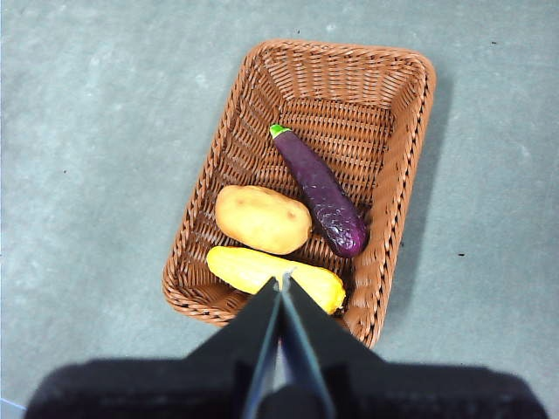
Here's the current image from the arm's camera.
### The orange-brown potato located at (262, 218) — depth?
Close to 34.3 centimeters.

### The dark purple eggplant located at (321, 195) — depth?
Close to 36.0 centimeters.

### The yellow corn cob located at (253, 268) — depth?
Close to 34.8 centimeters.

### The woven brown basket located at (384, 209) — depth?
Close to 34.8 centimeters.

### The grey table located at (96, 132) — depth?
Close to 49.6 centimeters.

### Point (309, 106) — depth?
Close to 44.6 centimeters.

